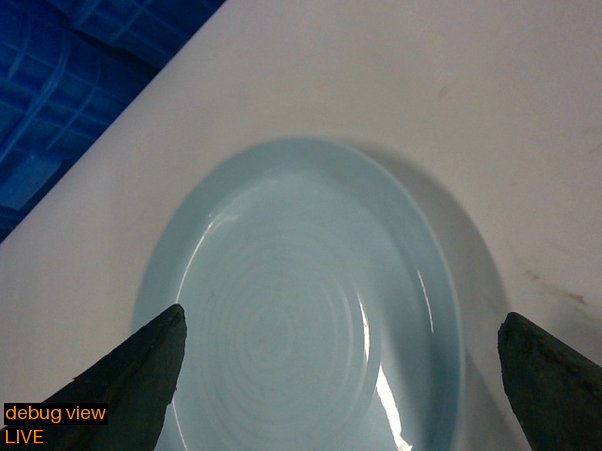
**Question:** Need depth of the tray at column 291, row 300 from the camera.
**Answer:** 18.0 centimeters

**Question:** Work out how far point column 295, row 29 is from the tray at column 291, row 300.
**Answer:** 16.3 centimeters

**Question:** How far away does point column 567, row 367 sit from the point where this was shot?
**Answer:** 7.7 centimeters

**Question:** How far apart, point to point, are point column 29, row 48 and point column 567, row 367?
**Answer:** 38.8 centimeters

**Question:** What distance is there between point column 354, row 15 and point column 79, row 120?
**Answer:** 28.3 centimeters

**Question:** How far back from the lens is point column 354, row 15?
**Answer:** 20.3 centimeters

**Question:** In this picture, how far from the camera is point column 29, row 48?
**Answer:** 29.6 centimeters

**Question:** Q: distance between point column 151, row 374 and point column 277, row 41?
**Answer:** 21.7 centimeters

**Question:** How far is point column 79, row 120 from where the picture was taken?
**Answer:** 35.4 centimeters

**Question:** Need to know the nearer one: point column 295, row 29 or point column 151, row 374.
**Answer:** point column 151, row 374

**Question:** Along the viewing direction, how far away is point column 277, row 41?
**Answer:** 23.6 centimeters

